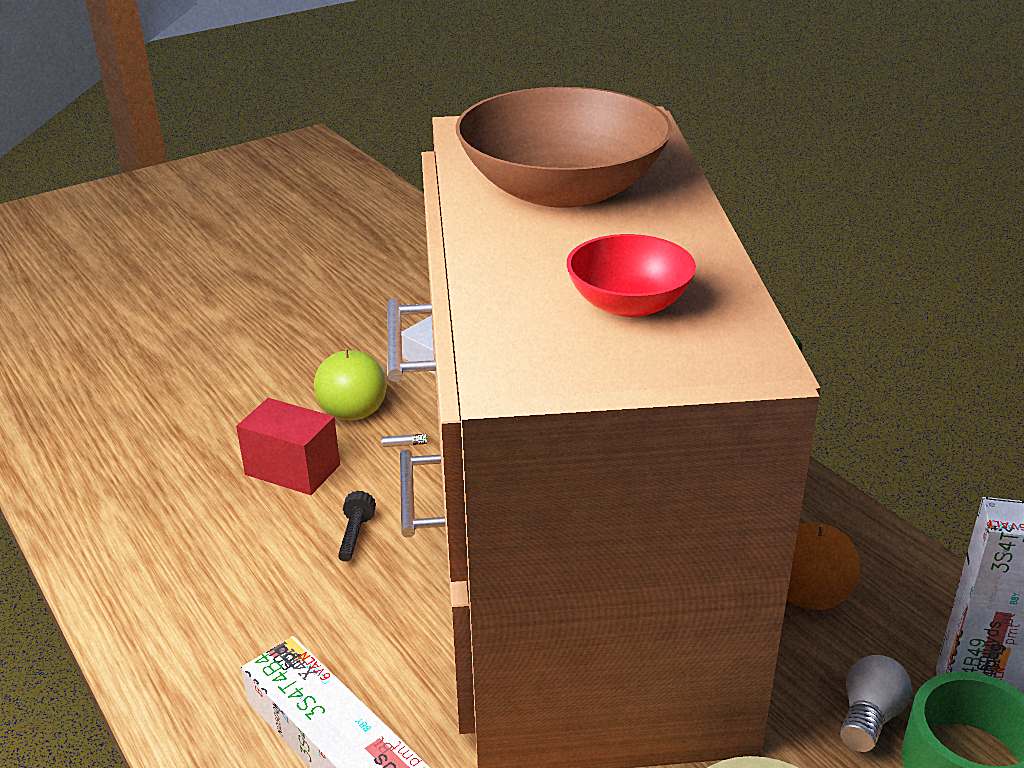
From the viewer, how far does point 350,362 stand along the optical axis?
1.181 meters

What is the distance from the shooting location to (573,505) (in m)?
0.710

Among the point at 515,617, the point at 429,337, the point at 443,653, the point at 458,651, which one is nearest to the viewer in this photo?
the point at 515,617

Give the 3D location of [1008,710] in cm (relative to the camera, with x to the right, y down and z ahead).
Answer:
(35.9, 23.6, 85.3)

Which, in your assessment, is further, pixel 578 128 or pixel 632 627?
pixel 578 128

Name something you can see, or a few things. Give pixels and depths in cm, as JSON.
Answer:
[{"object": "battery", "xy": [404, 440], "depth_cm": 117.1}]

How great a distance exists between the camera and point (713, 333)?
2.428 feet

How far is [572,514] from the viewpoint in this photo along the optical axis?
2.342 feet

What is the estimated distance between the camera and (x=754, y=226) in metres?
3.600

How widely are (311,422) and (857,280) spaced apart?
2.512 m

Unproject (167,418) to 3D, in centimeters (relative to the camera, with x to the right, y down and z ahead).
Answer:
(-35.7, 3.6, 122.1)

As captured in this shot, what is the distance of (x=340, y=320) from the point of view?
1.379 metres

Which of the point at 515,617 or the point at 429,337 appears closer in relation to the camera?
the point at 515,617

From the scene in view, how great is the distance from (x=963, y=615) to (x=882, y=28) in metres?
4.808

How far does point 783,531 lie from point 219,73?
448.3cm

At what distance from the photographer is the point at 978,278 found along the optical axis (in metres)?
3.316

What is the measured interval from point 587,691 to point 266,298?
2.546ft

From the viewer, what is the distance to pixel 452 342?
0.773 m
